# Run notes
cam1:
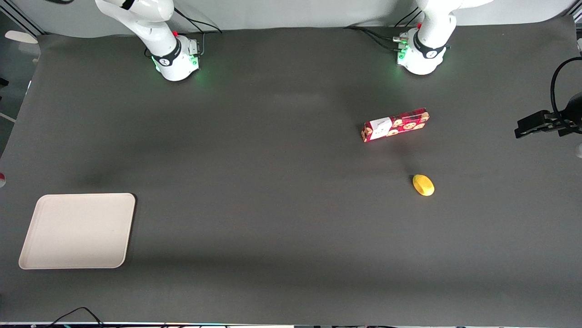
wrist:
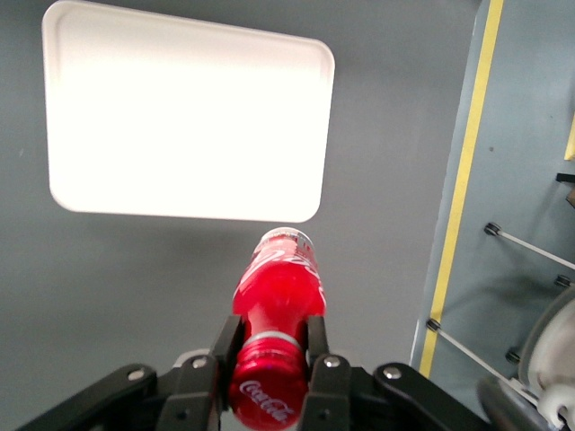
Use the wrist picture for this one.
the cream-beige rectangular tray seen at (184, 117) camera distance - 48.0 cm
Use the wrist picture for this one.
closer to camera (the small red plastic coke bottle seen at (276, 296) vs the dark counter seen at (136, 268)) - the small red plastic coke bottle
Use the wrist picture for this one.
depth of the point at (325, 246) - 57.0 cm
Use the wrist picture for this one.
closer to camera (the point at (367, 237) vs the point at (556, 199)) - the point at (367, 237)
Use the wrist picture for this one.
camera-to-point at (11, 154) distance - 44.8 cm
